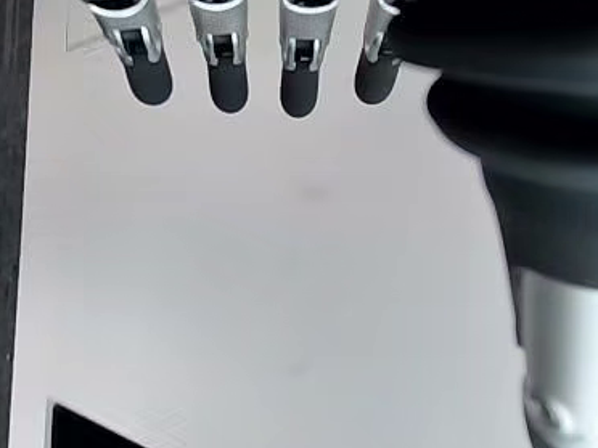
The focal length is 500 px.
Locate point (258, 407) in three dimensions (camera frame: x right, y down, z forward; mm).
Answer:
(-31, 139, 386)

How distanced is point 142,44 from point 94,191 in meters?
0.45

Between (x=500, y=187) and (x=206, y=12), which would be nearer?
(x=500, y=187)

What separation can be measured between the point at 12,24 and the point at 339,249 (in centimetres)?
58.4

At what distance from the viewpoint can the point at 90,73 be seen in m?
0.57

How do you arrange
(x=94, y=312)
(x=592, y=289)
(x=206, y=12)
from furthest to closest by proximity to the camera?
(x=94, y=312) > (x=206, y=12) > (x=592, y=289)

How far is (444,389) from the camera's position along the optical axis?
0.958ft

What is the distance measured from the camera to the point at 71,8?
61.0 centimetres

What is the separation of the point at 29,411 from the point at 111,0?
64.2cm

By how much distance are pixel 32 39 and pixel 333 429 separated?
0.64 meters

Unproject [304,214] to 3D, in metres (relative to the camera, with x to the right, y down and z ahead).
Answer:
(0.005, -0.007, 0.363)

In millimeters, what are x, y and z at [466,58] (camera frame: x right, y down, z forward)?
(18, -18, 55)

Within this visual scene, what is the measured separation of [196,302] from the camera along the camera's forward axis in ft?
1.43

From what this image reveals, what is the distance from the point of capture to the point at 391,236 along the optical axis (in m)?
0.32

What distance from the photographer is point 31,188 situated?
656mm

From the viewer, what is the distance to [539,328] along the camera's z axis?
0.07 m

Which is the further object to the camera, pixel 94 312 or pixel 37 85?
pixel 37 85

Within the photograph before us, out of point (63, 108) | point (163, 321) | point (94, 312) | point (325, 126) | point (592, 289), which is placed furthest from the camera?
point (63, 108)

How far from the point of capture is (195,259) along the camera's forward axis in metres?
0.44

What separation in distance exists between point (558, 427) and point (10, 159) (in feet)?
2.37

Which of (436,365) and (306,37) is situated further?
(436,365)

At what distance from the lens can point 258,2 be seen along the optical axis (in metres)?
0.40

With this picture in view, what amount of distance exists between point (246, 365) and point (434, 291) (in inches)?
6.71
